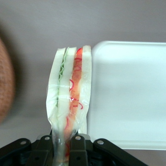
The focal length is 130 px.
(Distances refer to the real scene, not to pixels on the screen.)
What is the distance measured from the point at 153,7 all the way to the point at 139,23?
38 mm

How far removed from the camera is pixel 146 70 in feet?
0.983

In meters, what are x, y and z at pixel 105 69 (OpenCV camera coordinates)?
(0.048, -0.029, 0.298)

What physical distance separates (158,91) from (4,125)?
1.276 feet

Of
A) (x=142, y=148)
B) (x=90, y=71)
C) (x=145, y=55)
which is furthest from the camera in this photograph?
(x=142, y=148)

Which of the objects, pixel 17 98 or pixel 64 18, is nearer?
pixel 64 18

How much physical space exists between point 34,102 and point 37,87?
3.9 cm

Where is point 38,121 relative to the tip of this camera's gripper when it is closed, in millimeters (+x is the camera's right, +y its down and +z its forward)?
(-93, 42, 172)

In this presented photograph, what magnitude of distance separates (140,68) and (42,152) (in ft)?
0.886

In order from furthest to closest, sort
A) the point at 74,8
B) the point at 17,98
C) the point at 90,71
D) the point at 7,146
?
the point at 17,98, the point at 74,8, the point at 90,71, the point at 7,146

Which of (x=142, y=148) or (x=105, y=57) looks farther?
(x=142, y=148)

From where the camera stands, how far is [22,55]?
11.20 inches

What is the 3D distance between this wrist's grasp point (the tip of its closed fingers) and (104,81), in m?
0.169

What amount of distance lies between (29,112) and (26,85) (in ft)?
0.235

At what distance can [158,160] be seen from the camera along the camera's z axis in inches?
14.90

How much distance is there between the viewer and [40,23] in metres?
0.268

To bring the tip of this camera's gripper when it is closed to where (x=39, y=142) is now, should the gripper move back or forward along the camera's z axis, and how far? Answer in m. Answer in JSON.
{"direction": "back", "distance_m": 0.052}

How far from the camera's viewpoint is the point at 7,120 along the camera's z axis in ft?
1.083

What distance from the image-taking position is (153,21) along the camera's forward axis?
0.897 feet

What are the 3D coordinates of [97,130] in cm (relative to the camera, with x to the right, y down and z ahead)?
(3.7, 12.3, 34.3)

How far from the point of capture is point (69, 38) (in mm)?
279

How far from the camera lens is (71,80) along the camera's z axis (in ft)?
0.478

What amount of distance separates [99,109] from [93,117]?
0.027m

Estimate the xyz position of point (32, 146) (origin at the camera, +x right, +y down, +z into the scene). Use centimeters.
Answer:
(-4.2, 5.3, 10.9)

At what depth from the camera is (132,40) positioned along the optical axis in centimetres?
28.3

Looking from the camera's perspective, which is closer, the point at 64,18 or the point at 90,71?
the point at 90,71

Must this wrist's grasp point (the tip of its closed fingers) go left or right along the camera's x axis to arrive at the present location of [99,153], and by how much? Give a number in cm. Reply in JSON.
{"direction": "right", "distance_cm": 3.2}
